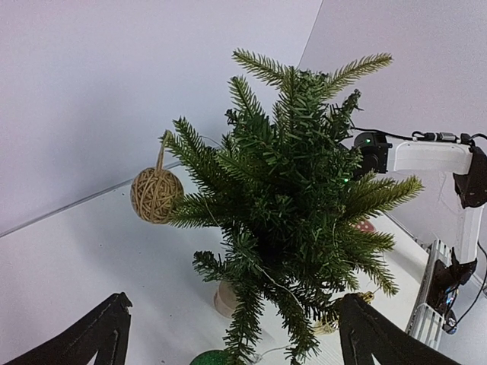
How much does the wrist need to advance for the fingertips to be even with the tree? 10.1 centimeters
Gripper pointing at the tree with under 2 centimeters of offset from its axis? No
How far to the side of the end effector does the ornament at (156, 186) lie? Left: 7.2 centimeters
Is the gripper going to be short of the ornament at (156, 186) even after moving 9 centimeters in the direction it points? Yes
